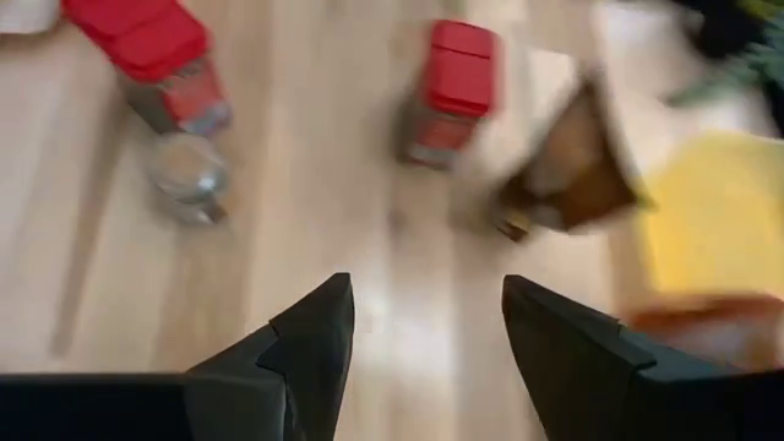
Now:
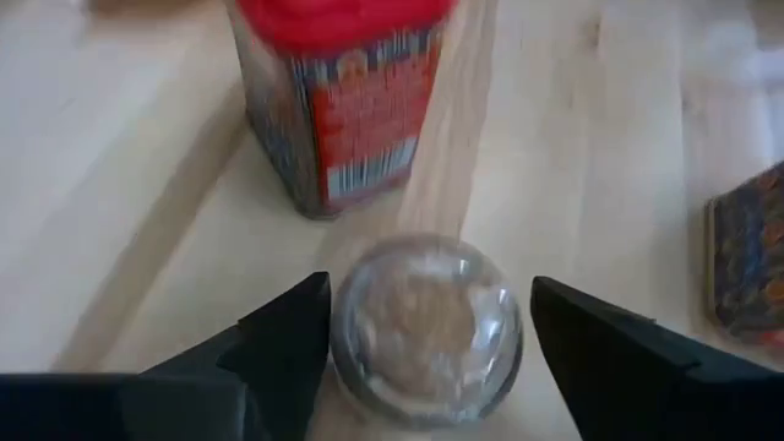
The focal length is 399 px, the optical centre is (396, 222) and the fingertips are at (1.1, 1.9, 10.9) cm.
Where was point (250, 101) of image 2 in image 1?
[127, 91]
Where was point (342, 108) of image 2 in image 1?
[177, 96]
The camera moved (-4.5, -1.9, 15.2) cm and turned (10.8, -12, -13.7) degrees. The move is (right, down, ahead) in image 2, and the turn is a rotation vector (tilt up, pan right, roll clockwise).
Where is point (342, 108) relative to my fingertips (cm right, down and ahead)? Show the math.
Match in image 1: (177, 96)
Lens distortion: too large to triangulate
Estimated depth ≈ 9.5 cm
Right of the camera = (x - centre x) * depth / focal length = (342 - 396) * 9.5 / 399 = -1.3 cm
Down from the camera = (y - centre y) * depth / focal length = (108 - 222) * 9.5 / 399 = -2.7 cm
Offset = (right, down, depth) - fingertips = (-1.3, -2.7, 9.5) - (1.1, 1.9, 10.9) = (-2.4, -4.6, -1.4) cm
Between the fingers? no
